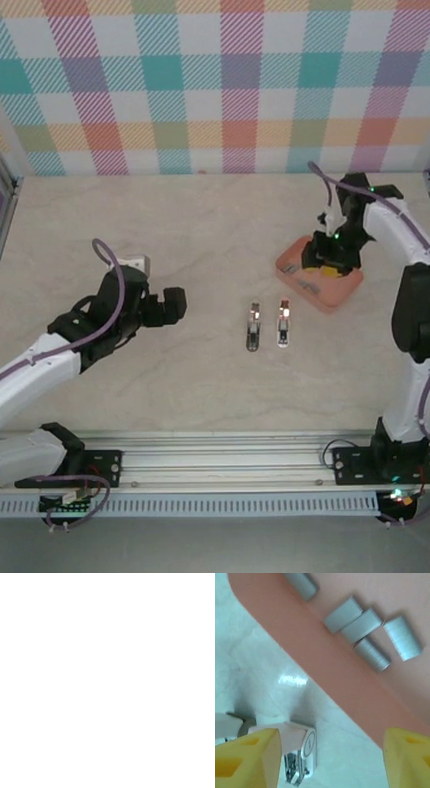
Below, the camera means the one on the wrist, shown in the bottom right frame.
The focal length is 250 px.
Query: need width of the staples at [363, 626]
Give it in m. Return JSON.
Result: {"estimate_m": 0.012}
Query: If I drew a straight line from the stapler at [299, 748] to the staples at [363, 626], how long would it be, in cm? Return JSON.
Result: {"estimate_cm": 10.9}
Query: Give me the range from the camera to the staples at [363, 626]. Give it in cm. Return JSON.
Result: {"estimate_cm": 16.7}
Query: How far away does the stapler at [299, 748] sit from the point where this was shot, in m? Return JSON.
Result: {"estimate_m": 0.198}
